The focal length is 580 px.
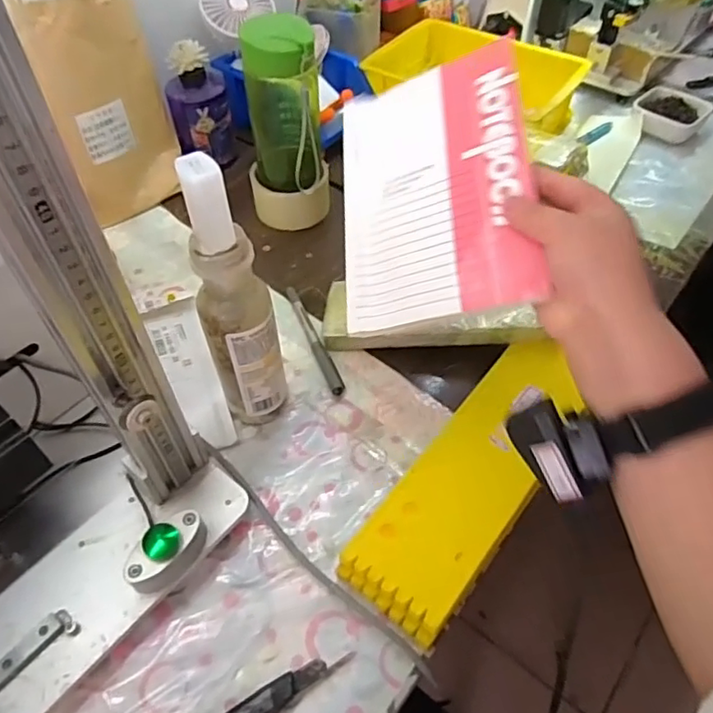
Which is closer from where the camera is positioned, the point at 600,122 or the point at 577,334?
the point at 577,334

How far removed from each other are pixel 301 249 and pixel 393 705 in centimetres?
42.7

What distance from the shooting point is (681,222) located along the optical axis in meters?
0.639

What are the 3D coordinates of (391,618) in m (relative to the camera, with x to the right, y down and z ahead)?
(0.023, 0.177, 0.392)

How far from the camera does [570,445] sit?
0.331 metres

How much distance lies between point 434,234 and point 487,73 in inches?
4.86

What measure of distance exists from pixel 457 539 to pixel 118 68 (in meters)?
0.566

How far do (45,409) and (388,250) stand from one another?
29.7 cm

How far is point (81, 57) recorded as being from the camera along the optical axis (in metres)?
0.573

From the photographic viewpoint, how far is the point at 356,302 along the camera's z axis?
407mm

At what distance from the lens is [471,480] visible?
434 millimetres

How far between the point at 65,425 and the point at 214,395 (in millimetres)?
119

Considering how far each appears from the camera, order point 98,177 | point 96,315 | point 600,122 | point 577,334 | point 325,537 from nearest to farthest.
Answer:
point 96,315 < point 577,334 < point 325,537 < point 98,177 < point 600,122

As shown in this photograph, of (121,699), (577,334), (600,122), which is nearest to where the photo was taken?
(577,334)

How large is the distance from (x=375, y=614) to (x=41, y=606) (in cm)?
22.2

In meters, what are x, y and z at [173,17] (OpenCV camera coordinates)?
(-0.212, -0.393, 0.676)

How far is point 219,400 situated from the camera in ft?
1.643

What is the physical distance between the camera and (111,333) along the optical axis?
0.997 feet

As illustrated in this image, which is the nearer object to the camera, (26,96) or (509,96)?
(26,96)

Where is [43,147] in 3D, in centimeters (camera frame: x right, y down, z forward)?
(-12.4, -8.3, 23.1)

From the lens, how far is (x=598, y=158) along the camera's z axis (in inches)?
28.45

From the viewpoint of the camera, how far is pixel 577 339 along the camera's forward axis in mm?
339

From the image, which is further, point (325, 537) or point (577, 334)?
point (325, 537)
